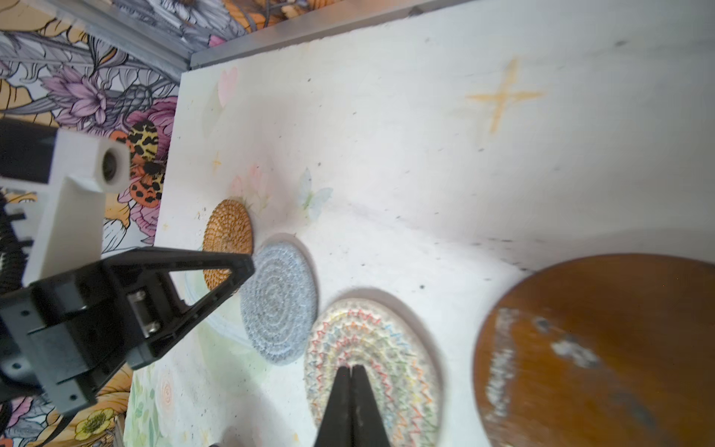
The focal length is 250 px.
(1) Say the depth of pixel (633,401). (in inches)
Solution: 3.6
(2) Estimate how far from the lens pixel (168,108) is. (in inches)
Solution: 19.4
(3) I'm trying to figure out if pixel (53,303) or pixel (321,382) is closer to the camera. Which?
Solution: pixel (53,303)
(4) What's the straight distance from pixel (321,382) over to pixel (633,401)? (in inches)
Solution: 6.5
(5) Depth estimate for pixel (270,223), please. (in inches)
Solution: 9.9
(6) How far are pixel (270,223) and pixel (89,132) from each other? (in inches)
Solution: 16.8
